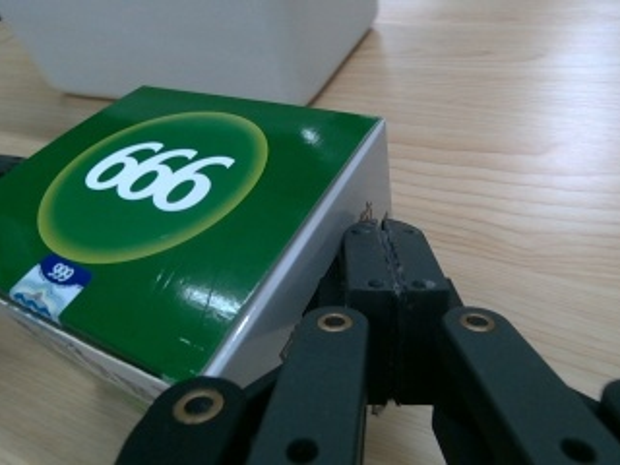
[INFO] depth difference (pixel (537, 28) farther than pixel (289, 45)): 61 millimeters
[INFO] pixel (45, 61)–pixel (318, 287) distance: 315 millimeters
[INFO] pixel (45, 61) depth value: 310 millimeters
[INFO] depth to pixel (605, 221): 159 millimeters
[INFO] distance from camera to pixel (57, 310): 99 millimeters
